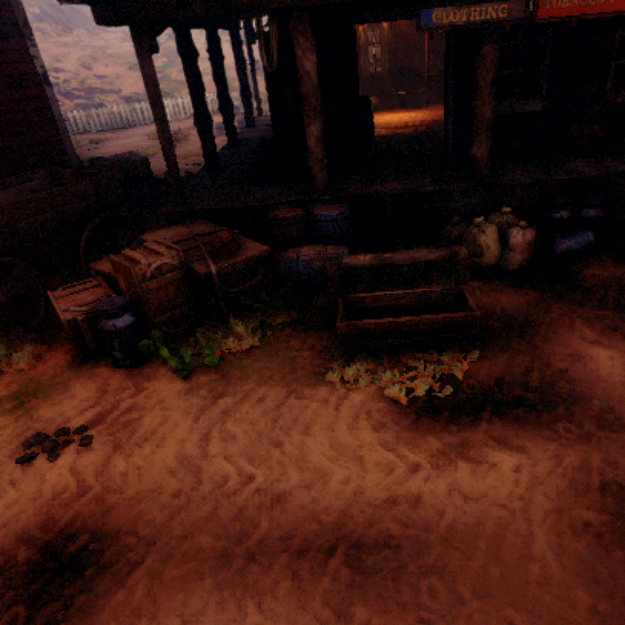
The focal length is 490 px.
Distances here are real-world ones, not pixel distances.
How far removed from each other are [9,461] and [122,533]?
1.63 metres

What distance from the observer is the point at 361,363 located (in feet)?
17.2

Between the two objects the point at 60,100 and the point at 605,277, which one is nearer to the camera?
the point at 605,277

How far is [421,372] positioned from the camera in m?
4.99

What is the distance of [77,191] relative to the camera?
23.9 feet

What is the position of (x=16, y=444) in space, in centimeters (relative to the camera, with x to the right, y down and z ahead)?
(-284, 130, 498)

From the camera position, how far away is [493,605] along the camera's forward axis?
291cm

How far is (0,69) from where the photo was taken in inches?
415

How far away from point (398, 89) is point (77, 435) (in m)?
14.5

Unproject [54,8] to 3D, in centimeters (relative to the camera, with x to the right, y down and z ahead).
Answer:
(-1788, -2126, 3759)

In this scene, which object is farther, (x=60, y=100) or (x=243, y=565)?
(x=60, y=100)

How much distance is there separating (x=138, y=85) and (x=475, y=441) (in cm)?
3047

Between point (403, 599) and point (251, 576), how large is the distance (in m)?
1.05

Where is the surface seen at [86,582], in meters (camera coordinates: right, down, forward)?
(-1.57, 1.92, 3.52)

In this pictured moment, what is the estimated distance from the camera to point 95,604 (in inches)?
132

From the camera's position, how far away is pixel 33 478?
4.54m

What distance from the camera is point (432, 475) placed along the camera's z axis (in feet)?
12.7

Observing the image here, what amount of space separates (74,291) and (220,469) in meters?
3.56

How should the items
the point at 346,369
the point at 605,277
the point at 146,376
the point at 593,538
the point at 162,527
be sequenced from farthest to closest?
the point at 605,277 → the point at 146,376 → the point at 346,369 → the point at 162,527 → the point at 593,538

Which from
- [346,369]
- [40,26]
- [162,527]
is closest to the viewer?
[162,527]

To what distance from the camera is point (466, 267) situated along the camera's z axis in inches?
220

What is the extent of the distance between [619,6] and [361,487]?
22.2 ft
